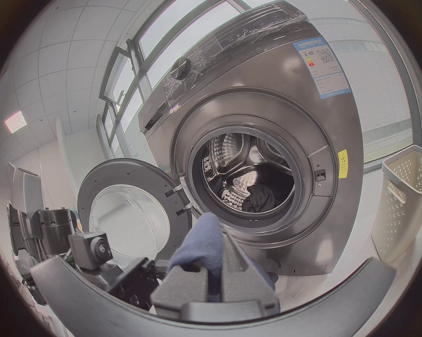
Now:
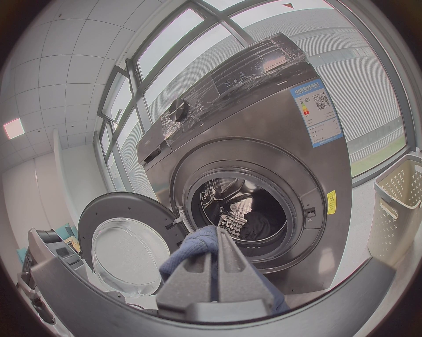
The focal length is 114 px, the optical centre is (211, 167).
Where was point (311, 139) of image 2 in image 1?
[318, 90]
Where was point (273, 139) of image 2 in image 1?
[279, 89]
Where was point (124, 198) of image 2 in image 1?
[123, 163]
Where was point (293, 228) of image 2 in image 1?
[301, 193]
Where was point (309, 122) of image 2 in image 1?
[314, 73]
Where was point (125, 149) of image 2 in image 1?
[129, 132]
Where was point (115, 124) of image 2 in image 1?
[117, 105]
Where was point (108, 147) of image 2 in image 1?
[112, 130]
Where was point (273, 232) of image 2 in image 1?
[278, 203]
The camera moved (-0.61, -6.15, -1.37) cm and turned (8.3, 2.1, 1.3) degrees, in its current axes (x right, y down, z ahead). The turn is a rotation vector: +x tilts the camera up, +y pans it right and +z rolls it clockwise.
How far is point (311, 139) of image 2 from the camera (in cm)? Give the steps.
In image 1: (318, 90)
Lens distortion: too large to triangulate
Depth ≈ 15.5 cm
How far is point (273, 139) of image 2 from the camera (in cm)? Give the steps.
In image 1: (279, 89)
Lens distortion: too large to triangulate
Depth ≈ 18.9 cm
